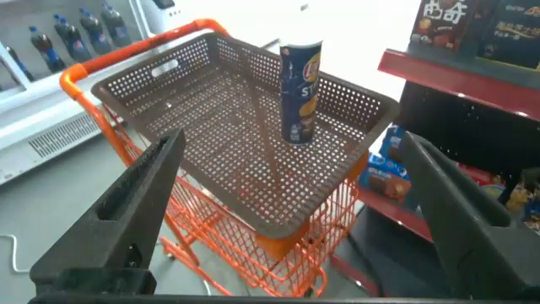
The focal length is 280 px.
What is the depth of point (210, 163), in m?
0.539
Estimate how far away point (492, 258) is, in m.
0.074
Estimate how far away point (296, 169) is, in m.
0.519
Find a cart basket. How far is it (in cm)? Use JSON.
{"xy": [202, 118], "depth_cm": 62.0}
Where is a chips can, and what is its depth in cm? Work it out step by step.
Pixel: (300, 93)
Edge pixels: (281, 92), (317, 92)
Span in pixels = 317 - 281 = 36 px
Physical span ≈ 6.1 cm
Distance from the camera = focal length * physical span / span in pixels = 280 * 6.1 / 36 = 47.4 cm
